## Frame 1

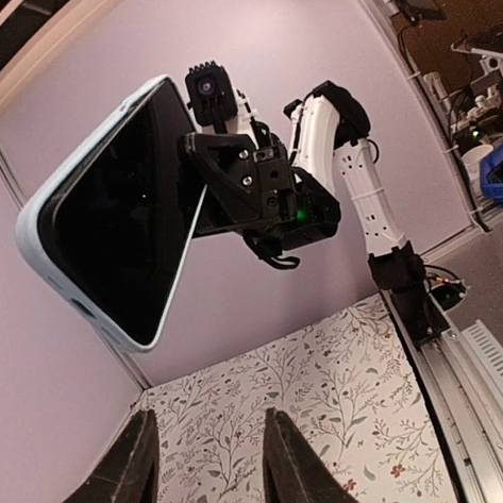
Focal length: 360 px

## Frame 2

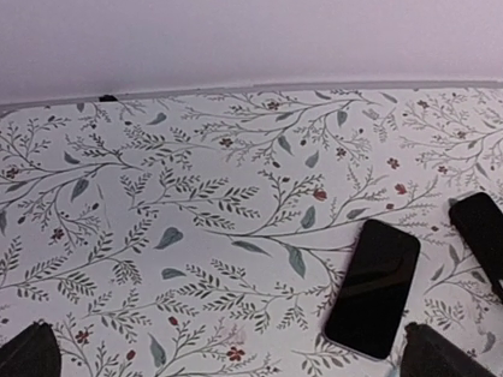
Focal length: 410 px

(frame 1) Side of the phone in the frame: left.
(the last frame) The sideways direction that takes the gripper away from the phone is left.
